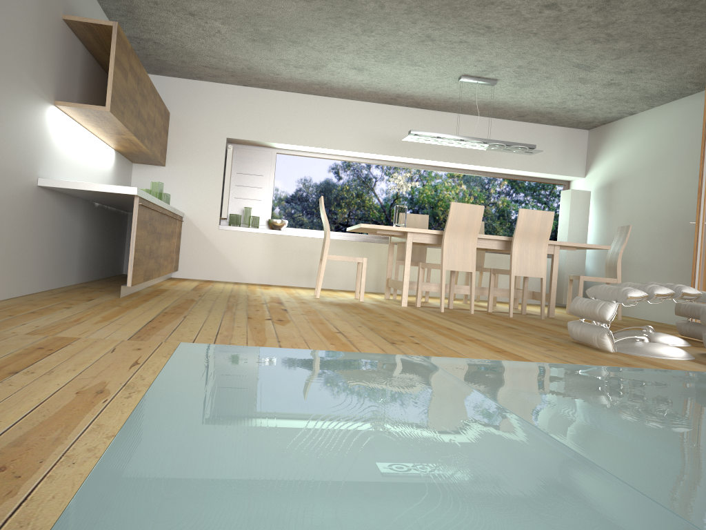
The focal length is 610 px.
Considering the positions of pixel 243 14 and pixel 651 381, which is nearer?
pixel 651 381

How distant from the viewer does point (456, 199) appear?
8.57 meters

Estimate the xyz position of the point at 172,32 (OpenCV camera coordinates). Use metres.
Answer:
(-1.75, -2.06, 5.91)

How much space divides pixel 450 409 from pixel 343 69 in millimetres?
5334

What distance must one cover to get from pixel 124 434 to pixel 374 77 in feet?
19.6

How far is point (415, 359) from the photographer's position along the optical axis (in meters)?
2.79

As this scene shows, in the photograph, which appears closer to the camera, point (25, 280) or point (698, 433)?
point (698, 433)

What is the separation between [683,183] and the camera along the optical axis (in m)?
6.51

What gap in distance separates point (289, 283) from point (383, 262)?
125 centimetres

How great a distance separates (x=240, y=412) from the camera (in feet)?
5.40

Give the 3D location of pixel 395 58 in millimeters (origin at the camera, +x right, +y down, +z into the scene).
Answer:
(424, -1881, 6109)

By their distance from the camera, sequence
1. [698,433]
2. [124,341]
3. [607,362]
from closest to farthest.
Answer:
[698,433]
[124,341]
[607,362]

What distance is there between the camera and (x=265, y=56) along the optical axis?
6389mm

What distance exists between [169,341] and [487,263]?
6092mm

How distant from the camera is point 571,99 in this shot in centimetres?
704

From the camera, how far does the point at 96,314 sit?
3433 mm

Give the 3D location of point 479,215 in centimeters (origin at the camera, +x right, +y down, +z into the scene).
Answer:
(118, -29, 572)

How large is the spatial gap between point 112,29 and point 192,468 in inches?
161

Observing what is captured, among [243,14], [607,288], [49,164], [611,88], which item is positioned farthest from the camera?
[611,88]

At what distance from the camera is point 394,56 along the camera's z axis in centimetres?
607

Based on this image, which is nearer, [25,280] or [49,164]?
[25,280]

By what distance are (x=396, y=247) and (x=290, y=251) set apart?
1385mm

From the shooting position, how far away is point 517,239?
574 centimetres
